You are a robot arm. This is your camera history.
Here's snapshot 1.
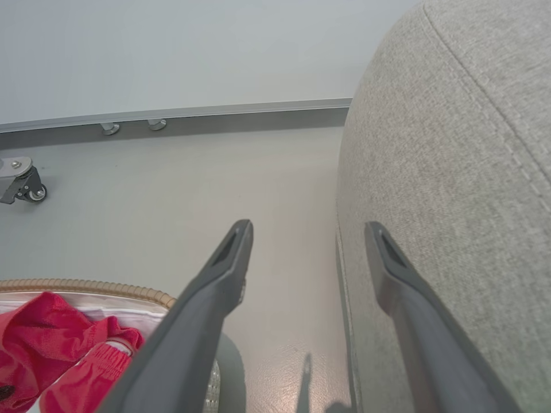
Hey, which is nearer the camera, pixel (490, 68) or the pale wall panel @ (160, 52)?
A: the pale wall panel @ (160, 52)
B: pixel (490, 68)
B
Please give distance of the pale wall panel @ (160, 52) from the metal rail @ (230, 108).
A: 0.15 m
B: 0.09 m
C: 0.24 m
A
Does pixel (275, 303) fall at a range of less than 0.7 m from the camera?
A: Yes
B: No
A
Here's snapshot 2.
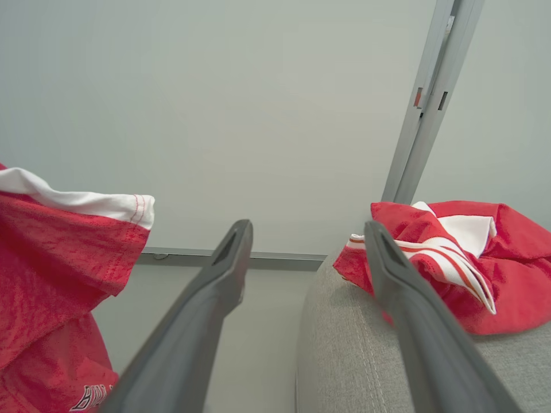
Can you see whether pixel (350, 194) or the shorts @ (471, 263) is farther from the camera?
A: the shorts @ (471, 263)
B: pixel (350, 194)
B
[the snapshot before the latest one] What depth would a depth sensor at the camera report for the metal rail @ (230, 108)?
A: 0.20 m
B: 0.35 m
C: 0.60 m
C
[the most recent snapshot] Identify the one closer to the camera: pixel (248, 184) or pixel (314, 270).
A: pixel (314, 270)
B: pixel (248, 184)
B
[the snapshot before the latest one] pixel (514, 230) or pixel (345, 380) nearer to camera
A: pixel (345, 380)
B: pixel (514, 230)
B
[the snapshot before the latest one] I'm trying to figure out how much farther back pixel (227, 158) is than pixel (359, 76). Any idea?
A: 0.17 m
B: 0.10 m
B
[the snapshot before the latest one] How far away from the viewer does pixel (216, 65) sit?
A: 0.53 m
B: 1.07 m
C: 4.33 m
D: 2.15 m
A
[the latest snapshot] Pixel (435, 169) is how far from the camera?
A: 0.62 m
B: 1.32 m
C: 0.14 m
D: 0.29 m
A
